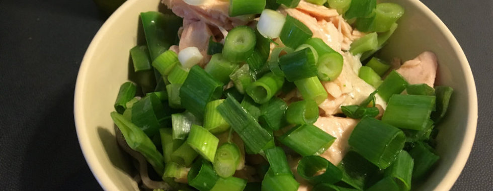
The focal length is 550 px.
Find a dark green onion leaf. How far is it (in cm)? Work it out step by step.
Position in the image: (377, 141)
Endpoints: (352, 130), (399, 151)
Size in the image = sqrt((399 - 352)**2 + (151 - 130)**2) = 51 px
True size ~ 1.7 cm
Distance = focal length * true size / size in the image = 550 * 1.7 / 51 = 18.3 cm
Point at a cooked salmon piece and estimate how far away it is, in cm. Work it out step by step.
Position in the image: (420, 69)
Endpoints: (402, 75), (437, 63)
Size in the image = sqrt((437 - 402)**2 + (75 - 63)**2) = 37 px
True size ~ 1.5 cm
Distance = focal length * true size / size in the image = 550 * 1.5 / 37 = 22.3 cm
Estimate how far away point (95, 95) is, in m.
0.207
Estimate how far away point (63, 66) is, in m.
0.287
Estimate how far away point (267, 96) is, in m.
0.192
